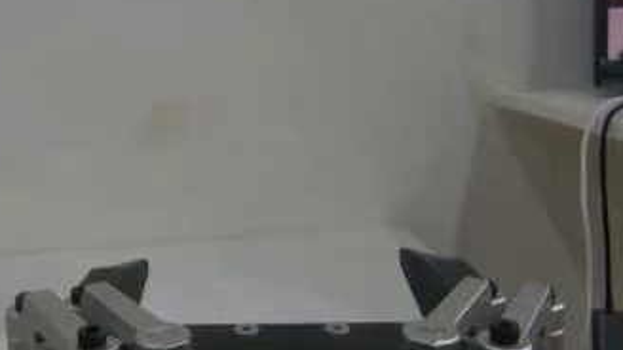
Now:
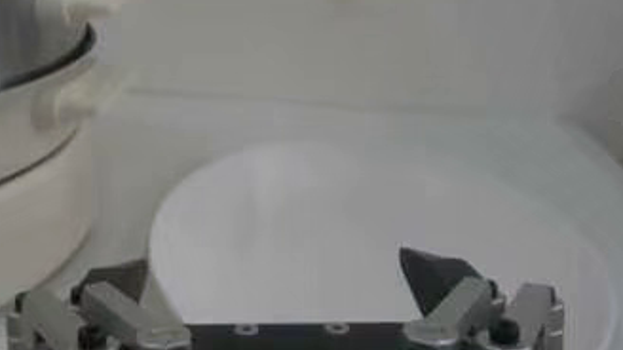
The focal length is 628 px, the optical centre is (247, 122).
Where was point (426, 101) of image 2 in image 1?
[255, 224]
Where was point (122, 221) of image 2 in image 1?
out of view
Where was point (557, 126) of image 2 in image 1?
[383, 230]
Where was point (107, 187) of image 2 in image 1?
out of view
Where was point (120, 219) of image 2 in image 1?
out of view
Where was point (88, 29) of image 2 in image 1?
out of view
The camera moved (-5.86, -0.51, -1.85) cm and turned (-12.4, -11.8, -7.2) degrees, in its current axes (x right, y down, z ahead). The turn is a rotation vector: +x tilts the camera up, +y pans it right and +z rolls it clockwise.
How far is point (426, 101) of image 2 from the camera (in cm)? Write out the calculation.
In image 1: (255, 224)
Lens distortion: small
With the camera's turn undone = (255, 224) rotated by (12.4, 11.8, 7.2) degrees = (381, 96)
Shift in x = 381 - 426 = -45 px
Pixels from centre = 381 - 247 = 134 px
Depth = (focal length × move right - pixels from centre × move ahead) / shift = (628 × (-5.86) - 134 × (-1.85)) / (-45) = (-3680.08 - (-247.9)) / (-45) = -3432.18 / (-45) = 76.3 cm
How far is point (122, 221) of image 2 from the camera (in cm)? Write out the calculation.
In image 1: out of view, so can't triangulate
Depth ≈ 50.5 cm
